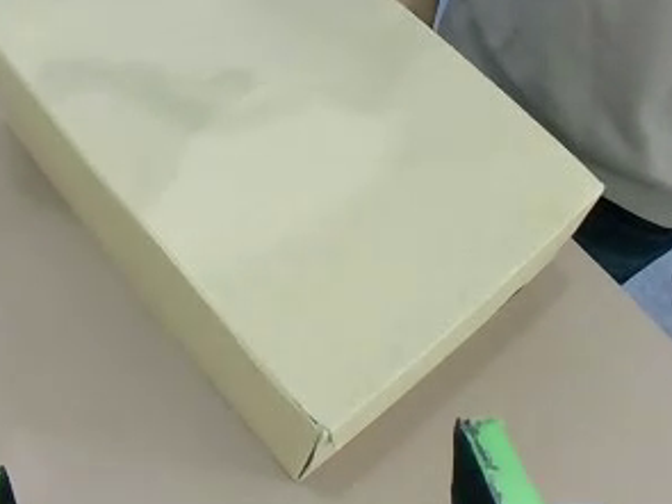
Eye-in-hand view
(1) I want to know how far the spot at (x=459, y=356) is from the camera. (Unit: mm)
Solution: I'd estimate 529mm.
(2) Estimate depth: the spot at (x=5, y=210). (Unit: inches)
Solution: About 21.0in from the camera.
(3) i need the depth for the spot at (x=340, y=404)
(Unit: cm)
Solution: Looks like 38.2cm.
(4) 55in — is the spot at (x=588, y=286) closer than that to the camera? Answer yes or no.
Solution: yes
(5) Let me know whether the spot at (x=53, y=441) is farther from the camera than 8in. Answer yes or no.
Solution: yes
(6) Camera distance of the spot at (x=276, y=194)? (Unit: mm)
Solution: It's roughly 427mm from the lens.
